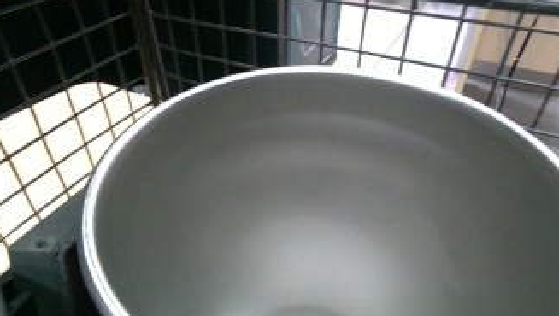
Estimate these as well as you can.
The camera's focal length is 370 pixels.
Given 3 m, is the surface at (62, 29) nearer the camera than that? Yes.
Tell me the distance from the viewpoint to the surface at (482, 67). 1.29 m.
From this vantage point, how far off is the surface at (62, 11)? 1.03 m.
Please report the distance between the lens and the surface at (214, 46). 1.26 m.
Please report the distance between the lens and the surface at (236, 11). 1.15 m.
dist the surface at (62, 11) to the surface at (428, 29)? 2.14 m.
From this vantage point, how far off is the surface at (429, 28)? 2.43 m.
